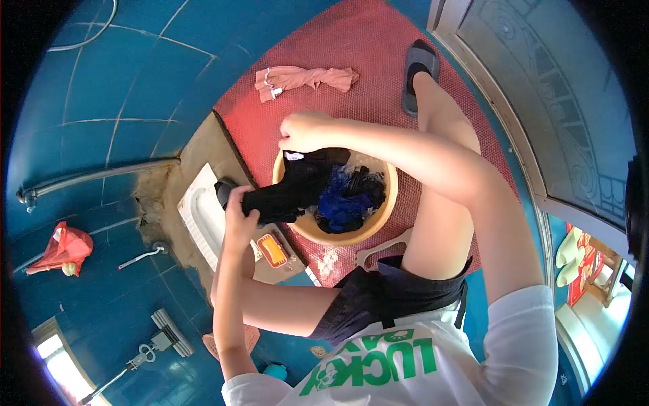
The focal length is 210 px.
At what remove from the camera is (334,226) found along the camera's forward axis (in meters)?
0.65

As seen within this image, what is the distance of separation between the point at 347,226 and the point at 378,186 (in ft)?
0.51

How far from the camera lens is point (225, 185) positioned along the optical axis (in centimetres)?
73.7

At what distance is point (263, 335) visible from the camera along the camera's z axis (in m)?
0.99

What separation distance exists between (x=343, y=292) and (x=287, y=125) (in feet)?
1.23

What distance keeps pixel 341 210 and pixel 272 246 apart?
0.33 m

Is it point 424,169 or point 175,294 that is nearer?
point 424,169

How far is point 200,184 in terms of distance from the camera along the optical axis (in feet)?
2.87

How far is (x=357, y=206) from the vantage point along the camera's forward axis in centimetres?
62.7

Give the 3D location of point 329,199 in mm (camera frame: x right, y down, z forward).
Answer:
(15, -27, 644)

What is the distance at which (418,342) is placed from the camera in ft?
0.60

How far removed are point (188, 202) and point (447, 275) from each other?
1112 millimetres

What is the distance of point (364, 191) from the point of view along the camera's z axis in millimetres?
617

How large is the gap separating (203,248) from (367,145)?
99.6 centimetres

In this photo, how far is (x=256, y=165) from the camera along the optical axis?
2.591 feet

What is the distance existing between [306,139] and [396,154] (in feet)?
0.41

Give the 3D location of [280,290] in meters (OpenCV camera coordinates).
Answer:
(-0.104, 0.194, 0.455)

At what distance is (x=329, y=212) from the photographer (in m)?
0.65

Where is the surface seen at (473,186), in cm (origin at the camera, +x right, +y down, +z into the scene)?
(15.8, -2.3, 17.9)
